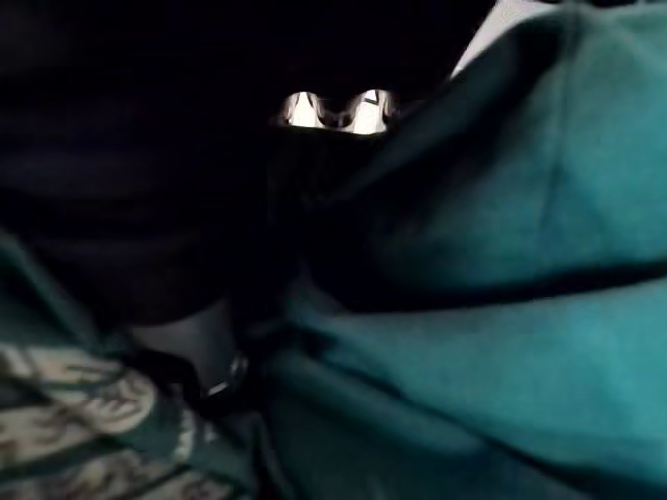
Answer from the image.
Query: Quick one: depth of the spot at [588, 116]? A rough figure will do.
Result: ~7 cm
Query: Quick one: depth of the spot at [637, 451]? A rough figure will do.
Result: ~7 cm
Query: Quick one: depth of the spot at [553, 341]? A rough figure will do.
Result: ~7 cm
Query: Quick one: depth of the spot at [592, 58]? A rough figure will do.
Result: ~7 cm
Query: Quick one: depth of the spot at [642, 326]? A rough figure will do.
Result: ~6 cm
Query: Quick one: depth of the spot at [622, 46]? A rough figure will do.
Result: ~6 cm
